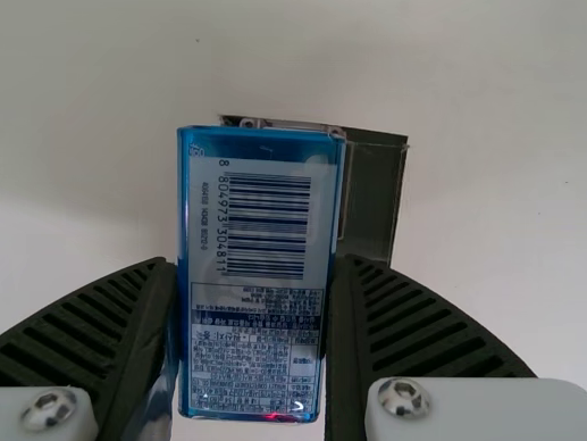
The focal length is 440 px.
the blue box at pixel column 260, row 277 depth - 112 millimeters
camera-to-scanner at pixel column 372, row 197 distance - 168 millimeters
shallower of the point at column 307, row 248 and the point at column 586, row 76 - The point at column 307, row 248
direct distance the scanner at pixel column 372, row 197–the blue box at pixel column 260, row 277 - 71 millimeters
